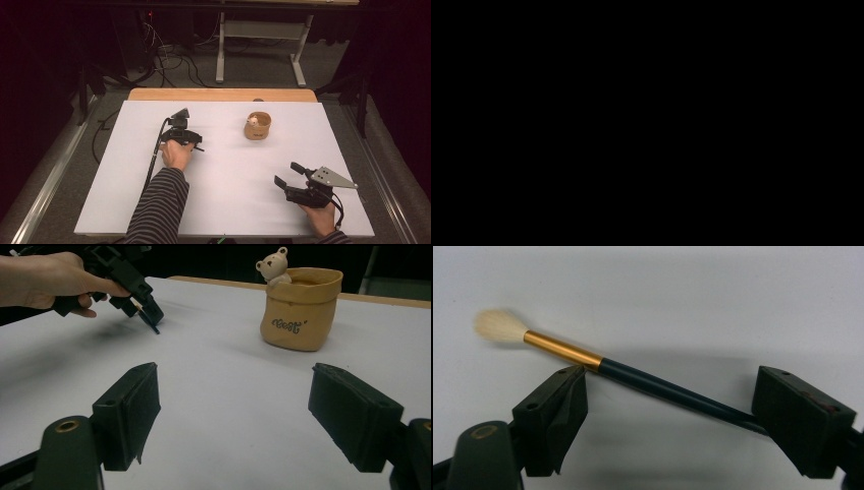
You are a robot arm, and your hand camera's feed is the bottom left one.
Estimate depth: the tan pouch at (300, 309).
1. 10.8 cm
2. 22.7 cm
2
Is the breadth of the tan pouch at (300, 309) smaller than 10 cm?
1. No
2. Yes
2
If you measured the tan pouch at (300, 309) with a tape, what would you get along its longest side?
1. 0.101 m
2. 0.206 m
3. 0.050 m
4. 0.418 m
1
